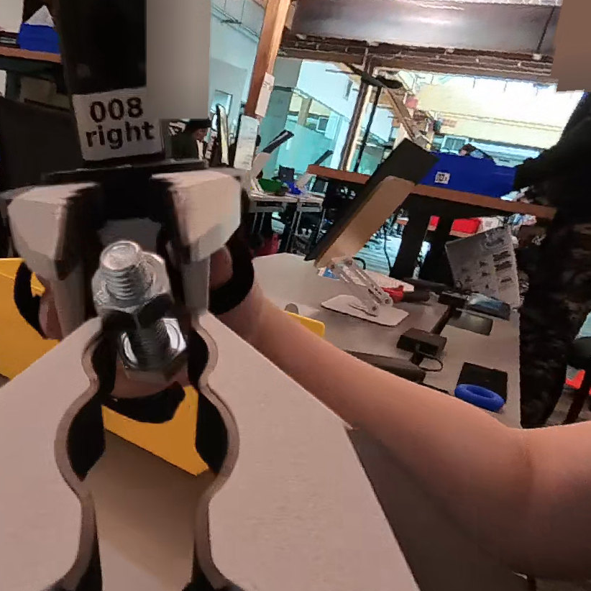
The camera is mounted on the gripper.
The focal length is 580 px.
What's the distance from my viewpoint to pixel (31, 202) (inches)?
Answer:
6.5
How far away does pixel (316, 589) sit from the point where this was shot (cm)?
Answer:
6.8
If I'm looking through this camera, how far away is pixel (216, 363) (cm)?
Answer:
11.1
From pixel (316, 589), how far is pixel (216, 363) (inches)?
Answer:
2.0
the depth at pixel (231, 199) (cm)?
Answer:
18.2
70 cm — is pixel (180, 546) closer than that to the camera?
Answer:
Yes.
